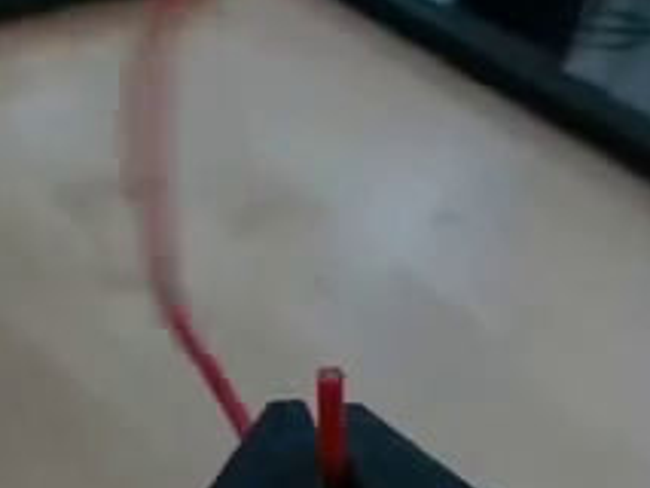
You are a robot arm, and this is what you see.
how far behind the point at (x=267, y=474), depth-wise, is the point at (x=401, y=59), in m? 0.432m
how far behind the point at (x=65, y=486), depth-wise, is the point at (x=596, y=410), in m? 0.049m
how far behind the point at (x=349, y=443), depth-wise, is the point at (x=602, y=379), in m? 0.265m
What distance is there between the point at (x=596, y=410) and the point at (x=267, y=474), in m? 0.283m
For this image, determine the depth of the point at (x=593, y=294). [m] 0.392m
